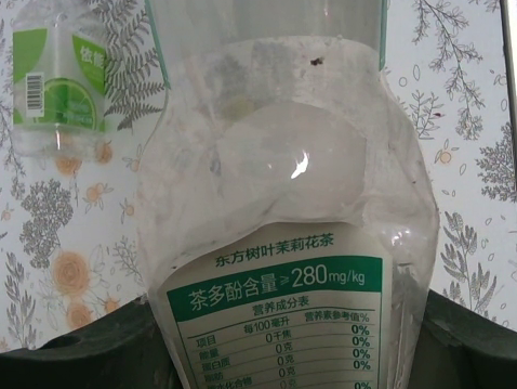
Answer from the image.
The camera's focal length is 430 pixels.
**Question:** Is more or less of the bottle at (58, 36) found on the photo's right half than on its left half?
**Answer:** Less.

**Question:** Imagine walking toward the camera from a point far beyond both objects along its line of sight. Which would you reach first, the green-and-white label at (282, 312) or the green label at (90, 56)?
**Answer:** The green label.

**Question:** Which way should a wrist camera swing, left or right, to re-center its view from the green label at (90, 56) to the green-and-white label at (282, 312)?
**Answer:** Right.

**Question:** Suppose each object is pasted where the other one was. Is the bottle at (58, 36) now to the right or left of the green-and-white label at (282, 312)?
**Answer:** Right.

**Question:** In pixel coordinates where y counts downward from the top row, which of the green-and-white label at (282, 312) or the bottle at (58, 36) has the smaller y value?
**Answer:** The bottle.

